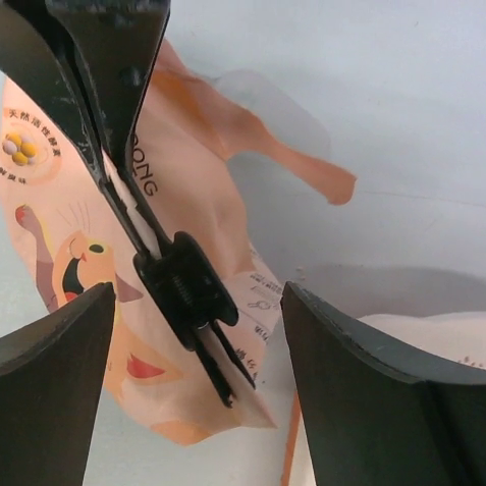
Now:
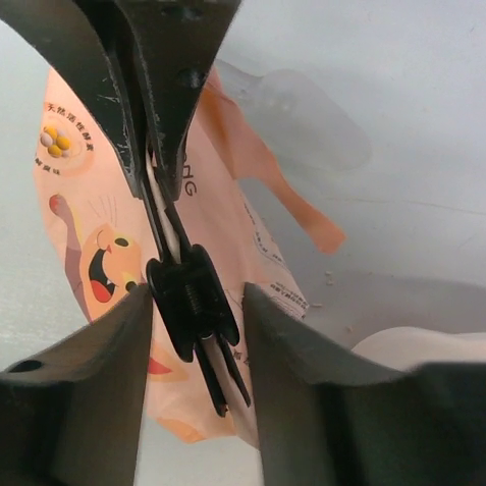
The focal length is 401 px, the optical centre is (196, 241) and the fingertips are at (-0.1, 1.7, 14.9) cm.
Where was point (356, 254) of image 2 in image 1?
[324, 247]
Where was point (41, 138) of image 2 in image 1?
[3, 146]
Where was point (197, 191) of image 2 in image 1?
[158, 189]
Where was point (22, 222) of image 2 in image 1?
out of view
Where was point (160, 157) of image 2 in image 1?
[109, 152]
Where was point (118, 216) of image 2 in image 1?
[91, 222]
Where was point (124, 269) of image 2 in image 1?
[101, 276]
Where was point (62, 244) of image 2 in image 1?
[32, 257]
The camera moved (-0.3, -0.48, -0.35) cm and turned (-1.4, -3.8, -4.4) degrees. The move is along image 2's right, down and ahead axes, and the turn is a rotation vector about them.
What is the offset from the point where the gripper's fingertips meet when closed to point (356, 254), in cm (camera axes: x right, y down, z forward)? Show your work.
In image 1: (324, 247)
Lens distortion: small
Without the rotation = (324, 247) rotated by (1.4, 3.8, 4.4) degrees = (353, 248)
Disparity in y = 248 - 254 = -6 px, too small to triangulate
Depth: about 34.0 cm
Right of the camera = (x - centre x) * depth / focal length = (356 - 196) * 34.0 / 401 = 13.6 cm
Down from the camera = (y - centre y) * depth / focal length = (254 - 241) * 34.0 / 401 = 1.1 cm
Offset = (right, down, depth) - fingertips = (13.6, 1.1, 34.0) - (-0.1, 1.7, 14.9) = (13.7, -0.6, 19.1) cm
Between the fingers? no
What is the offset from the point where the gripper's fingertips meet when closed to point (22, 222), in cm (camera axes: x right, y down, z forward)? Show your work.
In image 1: out of view, so can't triangulate
Depth: about 31.5 cm
Right of the camera = (x - centre x) * depth / focal length = (22 - 196) * 31.5 / 401 = -13.7 cm
Down from the camera = (y - centre y) * depth / focal length = (222 - 241) * 31.5 / 401 = -1.5 cm
Offset = (right, down, depth) - fingertips = (-13.7, -1.5, 31.5) - (-0.1, 1.7, 14.9) = (-13.6, -3.2, 16.6) cm
Between the fingers? no
